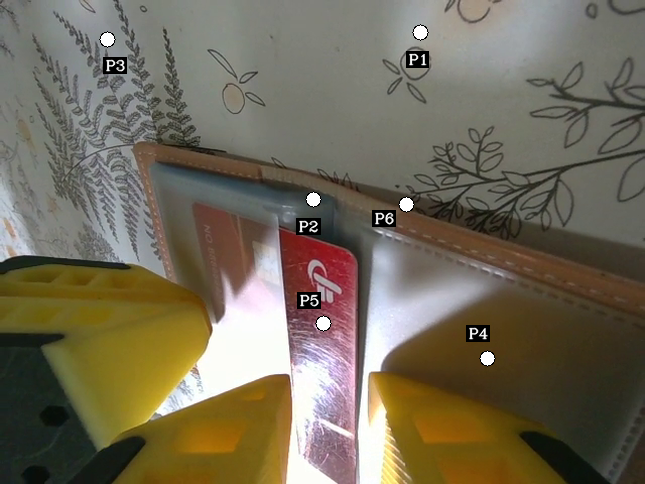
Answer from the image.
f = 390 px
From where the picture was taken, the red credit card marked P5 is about ten centimetres away.
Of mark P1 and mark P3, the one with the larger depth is mark P3.
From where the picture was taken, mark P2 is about nine centimetres away.
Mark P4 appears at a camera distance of eight centimetres.
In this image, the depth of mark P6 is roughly eight centimetres.
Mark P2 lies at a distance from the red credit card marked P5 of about three centimetres.
